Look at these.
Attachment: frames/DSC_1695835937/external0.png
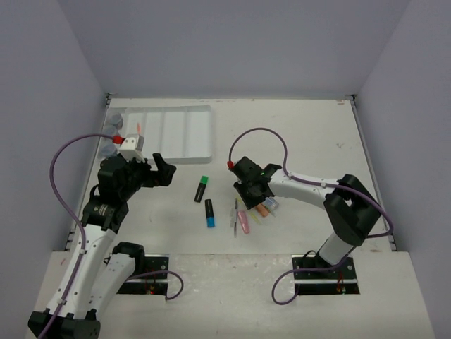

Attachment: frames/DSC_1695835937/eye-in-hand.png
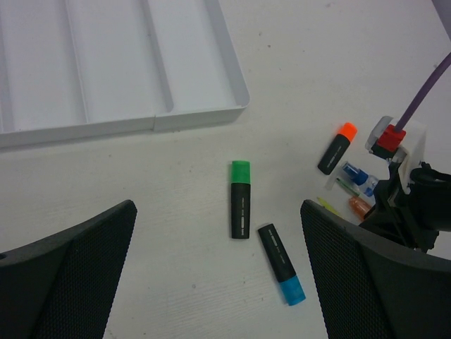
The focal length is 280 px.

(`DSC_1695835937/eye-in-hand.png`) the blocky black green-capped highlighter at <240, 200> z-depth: 14.3 inches
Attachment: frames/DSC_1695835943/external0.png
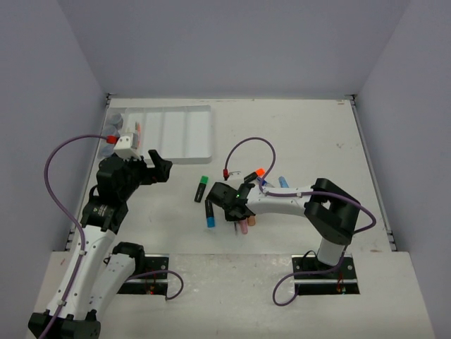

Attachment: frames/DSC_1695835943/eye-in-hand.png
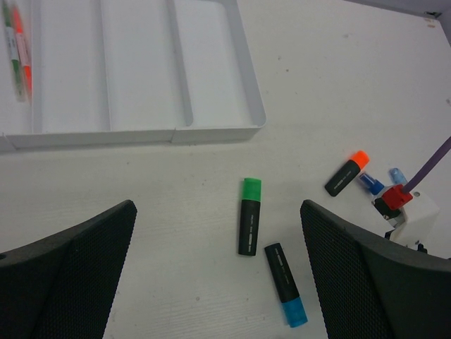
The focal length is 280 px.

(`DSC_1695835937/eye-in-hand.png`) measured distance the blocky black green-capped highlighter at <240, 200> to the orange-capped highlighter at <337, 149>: 7.5 inches
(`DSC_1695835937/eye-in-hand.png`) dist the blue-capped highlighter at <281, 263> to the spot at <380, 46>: 20.1 inches
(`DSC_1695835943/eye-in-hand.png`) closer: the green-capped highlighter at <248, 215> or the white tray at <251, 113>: The green-capped highlighter
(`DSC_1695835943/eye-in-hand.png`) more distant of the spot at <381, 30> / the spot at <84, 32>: The spot at <381, 30>
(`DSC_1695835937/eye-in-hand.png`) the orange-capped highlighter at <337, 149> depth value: 17.3 inches
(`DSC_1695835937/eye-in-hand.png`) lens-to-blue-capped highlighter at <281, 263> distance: 14.1 inches
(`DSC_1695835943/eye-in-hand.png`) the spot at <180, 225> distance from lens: 13.9 inches
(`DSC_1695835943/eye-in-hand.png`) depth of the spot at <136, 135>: 13.5 inches
